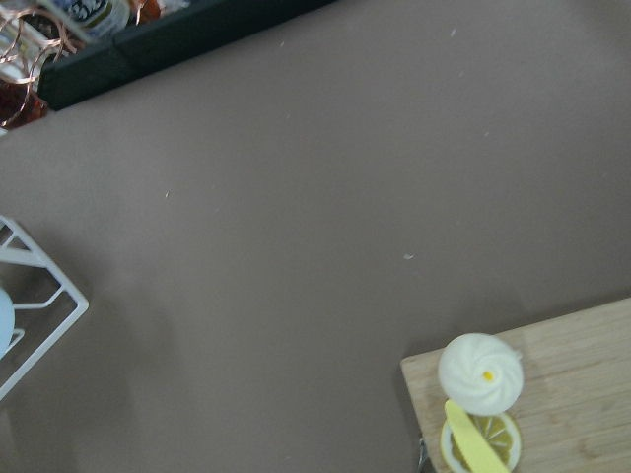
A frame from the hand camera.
Let me know the depth of the spot at (x=367, y=168). Answer in a sentence. The range from the camera to the spot at (x=367, y=168) is 41.6cm.
How far off is the spot at (x=367, y=168) from the spot at (x=499, y=256)? Answer in a sentence. The distance separating the spot at (x=499, y=256) and the spot at (x=367, y=168) is roughly 13.7cm.
From the camera, how far is the spot at (x=27, y=340)? Answer in a sentence. The spot at (x=27, y=340) appears at a camera distance of 43.2cm.
Need depth of the spot at (x=150, y=419) from the camera. Answer in a sentence. Looking through the camera, the spot at (x=150, y=419) is about 40.4cm away.
Give me the range from the camera to the spot at (x=576, y=231). Answer in a sentence. The spot at (x=576, y=231) is at a depth of 38.3cm.
What's the 3D distance the spot at (x=576, y=231) to the spot at (x=31, y=445)? Answer in a sentence. The direct distance between the spot at (x=576, y=231) and the spot at (x=31, y=445) works out to 51.6cm.
Let me know the depth of the spot at (x=293, y=72). Answer in a sentence. From where the picture was taken, the spot at (x=293, y=72) is about 44.3cm away.
